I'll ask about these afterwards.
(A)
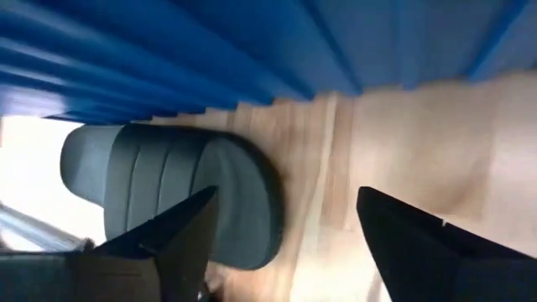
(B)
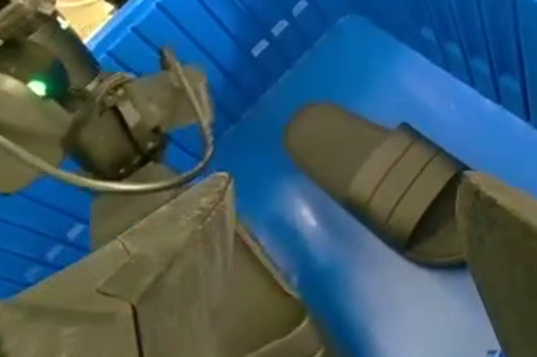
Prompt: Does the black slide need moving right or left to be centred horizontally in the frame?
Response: left

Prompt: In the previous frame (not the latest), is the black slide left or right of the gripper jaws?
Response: left

